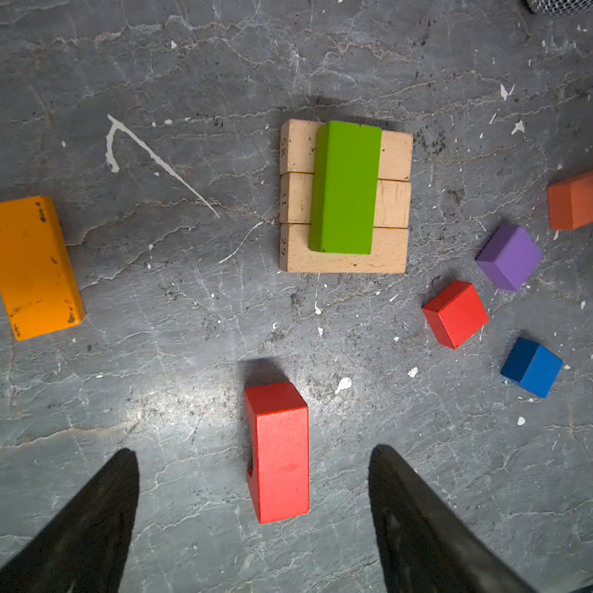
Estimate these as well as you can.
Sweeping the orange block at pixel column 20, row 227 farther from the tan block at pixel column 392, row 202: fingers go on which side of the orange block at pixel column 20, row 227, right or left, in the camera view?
Right.
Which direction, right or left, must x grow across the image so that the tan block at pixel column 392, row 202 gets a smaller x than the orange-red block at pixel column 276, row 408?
Left.
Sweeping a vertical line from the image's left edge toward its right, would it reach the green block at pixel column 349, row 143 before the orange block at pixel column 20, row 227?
No.
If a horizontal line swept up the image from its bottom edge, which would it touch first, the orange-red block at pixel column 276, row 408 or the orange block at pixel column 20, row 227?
The orange-red block.
